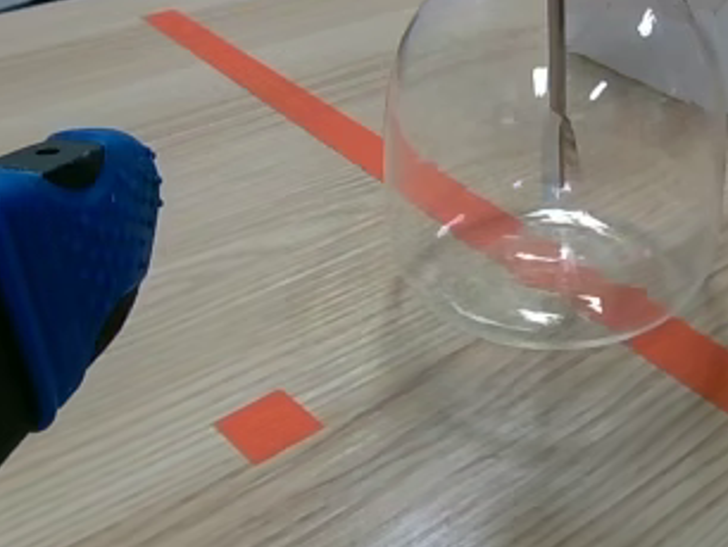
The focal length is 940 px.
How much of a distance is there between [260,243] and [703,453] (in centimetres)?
15.6

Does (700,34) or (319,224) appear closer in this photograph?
(700,34)

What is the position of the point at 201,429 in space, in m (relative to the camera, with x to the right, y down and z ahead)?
(-0.040, 0.038, 0.241)

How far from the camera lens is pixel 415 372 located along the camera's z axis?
9.91 inches

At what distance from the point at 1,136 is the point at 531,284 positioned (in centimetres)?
26.8

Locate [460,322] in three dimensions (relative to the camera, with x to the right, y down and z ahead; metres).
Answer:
(0.025, 0.012, 0.239)

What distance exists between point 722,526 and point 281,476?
99 mm

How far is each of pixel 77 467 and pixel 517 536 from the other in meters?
0.106

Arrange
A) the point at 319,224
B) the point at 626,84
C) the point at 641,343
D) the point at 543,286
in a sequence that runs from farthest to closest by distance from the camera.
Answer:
1. the point at 319,224
2. the point at 641,343
3. the point at 543,286
4. the point at 626,84

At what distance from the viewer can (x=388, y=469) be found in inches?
8.80

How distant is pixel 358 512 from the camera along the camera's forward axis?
0.703 feet

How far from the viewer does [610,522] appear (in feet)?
0.670

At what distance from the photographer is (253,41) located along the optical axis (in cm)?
47.5

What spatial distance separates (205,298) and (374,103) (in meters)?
0.144

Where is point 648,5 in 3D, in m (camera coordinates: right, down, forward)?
(0.063, -0.059, 0.199)

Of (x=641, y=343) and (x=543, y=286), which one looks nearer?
(x=543, y=286)

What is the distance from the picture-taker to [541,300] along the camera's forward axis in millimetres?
220

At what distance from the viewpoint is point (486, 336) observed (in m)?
0.237

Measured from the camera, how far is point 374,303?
279 mm

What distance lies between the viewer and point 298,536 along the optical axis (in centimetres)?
21.0

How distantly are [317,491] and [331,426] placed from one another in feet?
0.069

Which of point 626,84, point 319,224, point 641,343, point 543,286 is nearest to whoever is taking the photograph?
point 626,84

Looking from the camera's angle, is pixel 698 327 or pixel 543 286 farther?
pixel 698 327
